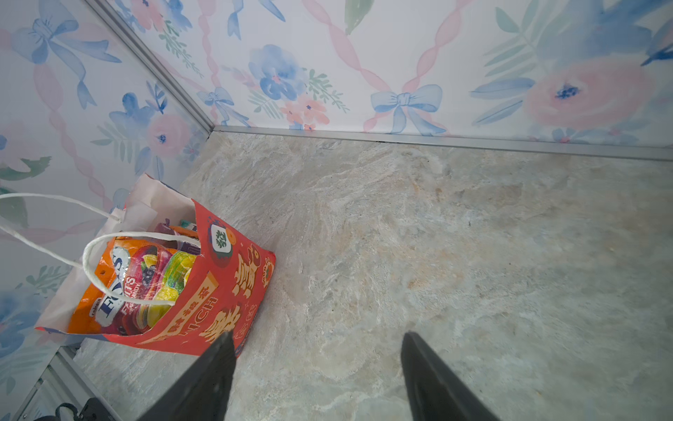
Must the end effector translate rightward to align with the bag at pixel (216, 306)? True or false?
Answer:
false
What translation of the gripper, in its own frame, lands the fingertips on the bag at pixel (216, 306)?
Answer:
left by 133 mm, down by 161 mm, forward by 168 mm
